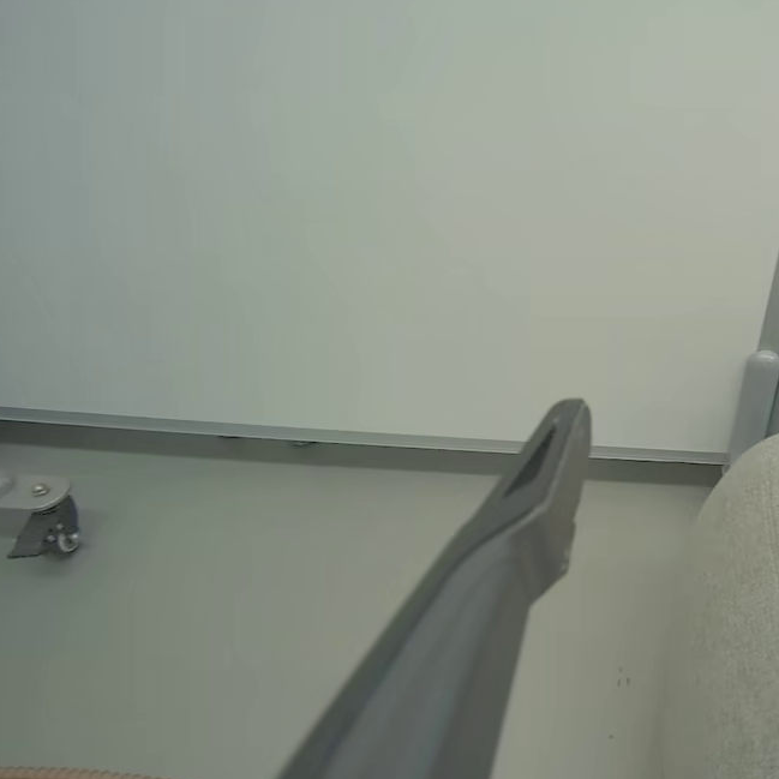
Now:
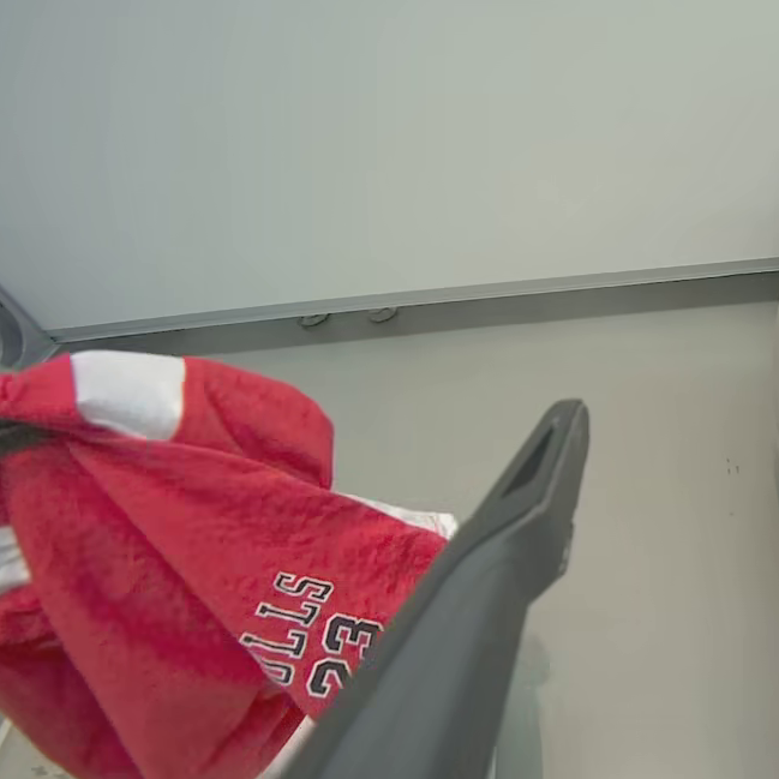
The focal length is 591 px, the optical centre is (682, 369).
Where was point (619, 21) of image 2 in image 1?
[585, 236]
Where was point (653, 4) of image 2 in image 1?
[618, 228]
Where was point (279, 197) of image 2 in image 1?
[220, 326]
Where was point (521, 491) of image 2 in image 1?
on the gripper
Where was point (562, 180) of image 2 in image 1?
[508, 357]
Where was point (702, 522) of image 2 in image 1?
[578, 747]
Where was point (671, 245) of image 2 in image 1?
[606, 428]
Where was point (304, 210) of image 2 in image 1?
[243, 342]
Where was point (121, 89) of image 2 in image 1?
[85, 207]
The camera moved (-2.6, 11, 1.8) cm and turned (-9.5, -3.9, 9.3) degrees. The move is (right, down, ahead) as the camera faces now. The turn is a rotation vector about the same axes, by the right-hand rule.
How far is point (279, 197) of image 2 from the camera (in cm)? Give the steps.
In image 1: (220, 326)
Lens distortion: too large to triangulate
Depth ≈ 61.9 cm
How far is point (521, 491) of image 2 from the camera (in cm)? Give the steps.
In image 1: it moves with the camera, so can't triangulate
Depth ≈ 8.9 cm
